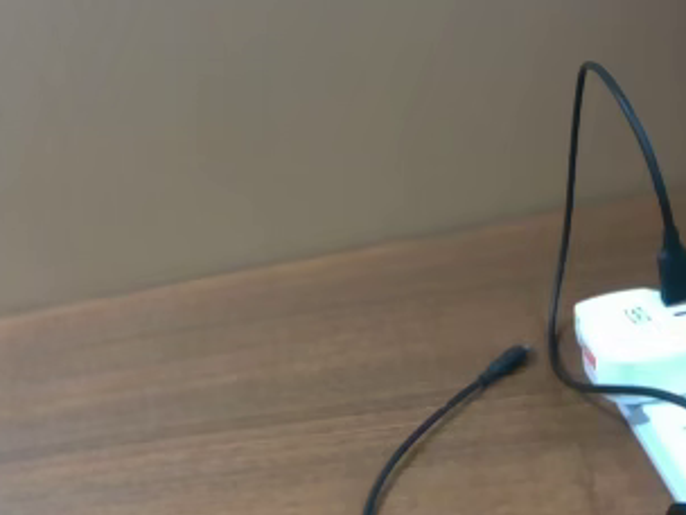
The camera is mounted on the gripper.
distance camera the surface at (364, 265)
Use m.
~0.604 meters
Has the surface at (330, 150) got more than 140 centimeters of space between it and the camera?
No
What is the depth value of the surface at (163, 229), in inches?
~25.1 inches
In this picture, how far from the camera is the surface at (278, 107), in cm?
~59.1 centimeters
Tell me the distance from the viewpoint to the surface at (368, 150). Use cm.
~60.4 centimeters
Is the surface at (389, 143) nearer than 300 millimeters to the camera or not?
No
